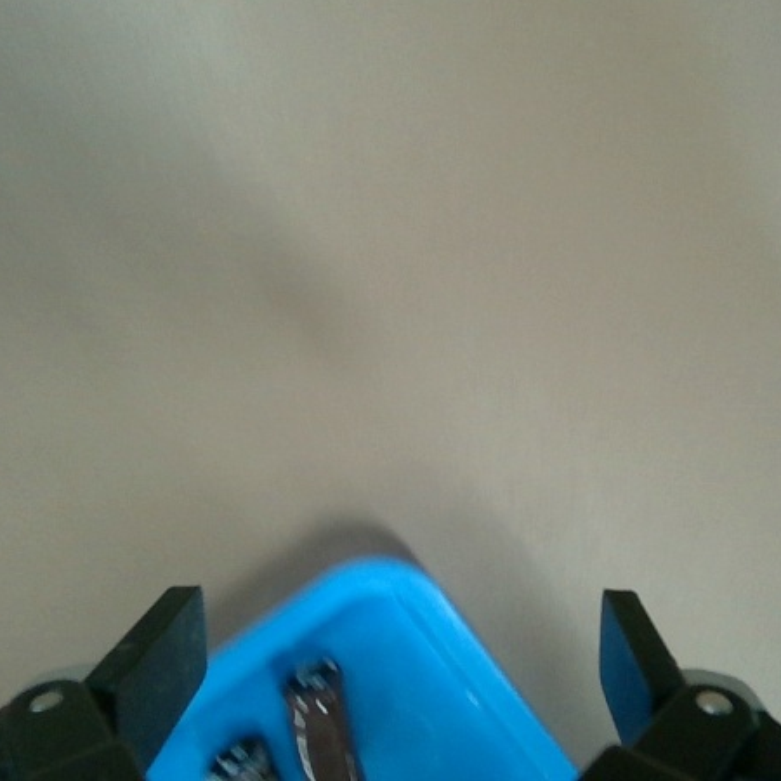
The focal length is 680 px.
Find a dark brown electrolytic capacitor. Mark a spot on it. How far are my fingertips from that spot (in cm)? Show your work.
Where the fingertips would meet: pixel (402, 626), depth ~ 16.4 cm
Dark brown electrolytic capacitor: pixel (313, 693), depth ~ 30.3 cm
Ahead = object depth - fingertip depth = 30.3 - 16.4 = 13.9 cm
Right of the fingertips ~ -4.9 cm
Down from the fingertips ~ 8.3 cm
Total distance = sqrt(ahead**2 + right**2 + down**2) = sqrt(13.9**2 + (-4.9)**2 + 8.3**2) = 16.9 cm
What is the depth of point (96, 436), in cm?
30.3
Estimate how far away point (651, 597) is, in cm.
35.1
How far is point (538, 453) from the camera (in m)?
0.334
